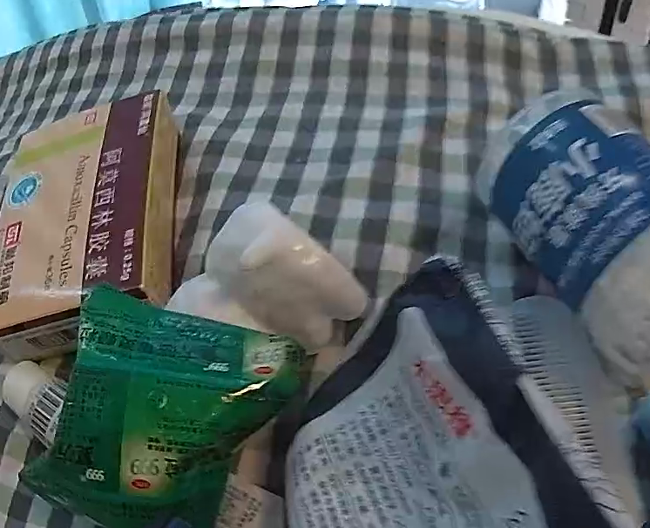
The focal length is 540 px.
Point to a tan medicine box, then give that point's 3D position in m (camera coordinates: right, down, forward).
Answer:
[86, 222], at (-0.088, -0.018, 0.184)

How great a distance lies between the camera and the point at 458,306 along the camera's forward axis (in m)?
0.100

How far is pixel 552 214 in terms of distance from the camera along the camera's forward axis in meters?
0.148

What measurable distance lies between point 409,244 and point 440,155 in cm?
4.7

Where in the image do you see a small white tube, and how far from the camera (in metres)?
(30, 392), 0.163 metres

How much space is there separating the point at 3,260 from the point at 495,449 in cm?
18.7

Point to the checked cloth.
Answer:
[400, 118]

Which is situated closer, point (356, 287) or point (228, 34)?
point (356, 287)

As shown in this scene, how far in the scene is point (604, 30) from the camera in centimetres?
127.3

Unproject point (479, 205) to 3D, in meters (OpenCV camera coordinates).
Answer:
(0.058, -0.024, 0.200)

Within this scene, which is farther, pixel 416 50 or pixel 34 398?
pixel 416 50

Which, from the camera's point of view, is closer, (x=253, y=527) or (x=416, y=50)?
(x=253, y=527)

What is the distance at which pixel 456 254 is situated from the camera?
0.623 feet

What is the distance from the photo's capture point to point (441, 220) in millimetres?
197

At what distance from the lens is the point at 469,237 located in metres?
0.193

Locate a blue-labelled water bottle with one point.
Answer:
(609, 240)

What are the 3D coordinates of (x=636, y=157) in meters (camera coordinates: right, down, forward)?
(0.090, -0.036, 0.138)

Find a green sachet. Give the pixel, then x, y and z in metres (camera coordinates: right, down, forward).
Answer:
(156, 414), at (-0.042, 0.035, 0.123)

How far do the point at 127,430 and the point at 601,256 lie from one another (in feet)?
0.434

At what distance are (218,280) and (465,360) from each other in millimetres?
82

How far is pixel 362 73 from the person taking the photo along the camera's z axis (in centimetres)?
25.0

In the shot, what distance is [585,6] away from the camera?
4.067ft
